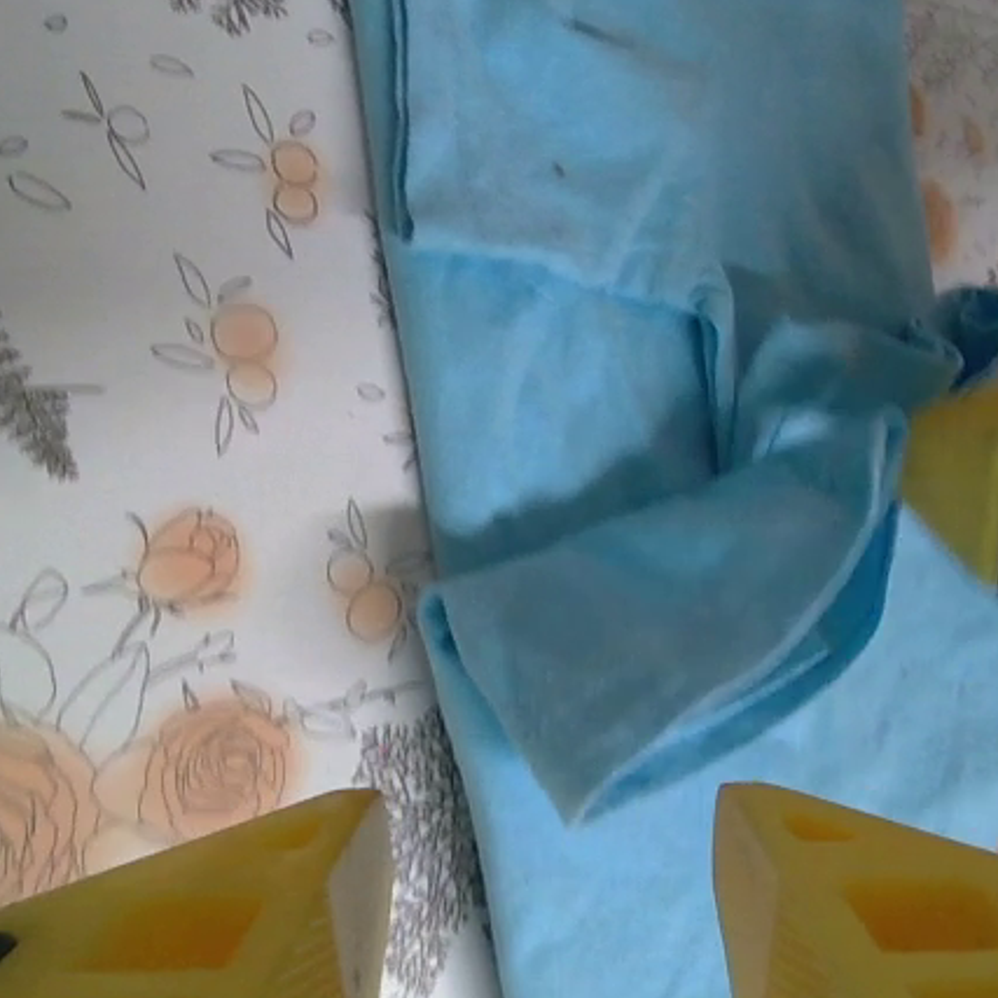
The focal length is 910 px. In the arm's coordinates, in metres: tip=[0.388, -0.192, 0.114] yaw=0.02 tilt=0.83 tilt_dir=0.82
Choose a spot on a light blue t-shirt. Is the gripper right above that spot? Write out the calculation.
Light blue t-shirt: at (622, 234)
Going straight down, the gripper lands at: (239, 721)
Offset right in the picture ~ 0.084 m
Offset up in the picture ~ 0.108 m
Picture right, in the arm's axes = (cos(yaw), sin(yaw)) = (cos(0.02), sin(0.02)) = (1.000, 0.020)
Picture up, in the arm's axes = (-sin(yaw), cos(yaw)) = (-0.020, 1.000)
Move = offset right * picture right + offset up * picture up = 0.084 * (1.000, 0.020) + 0.108 * (-0.020, 1.000) = (0.082, 0.110) m
Goal = tip + move = (0.388, -0.192) + (0.082, 0.110) = (0.470, -0.082) m
Distance to move = sqrt(0.082**2 + 0.110**2) = 0.137 m
Lined up (within 0.02 m)? 0.137 >= 0.02, so no
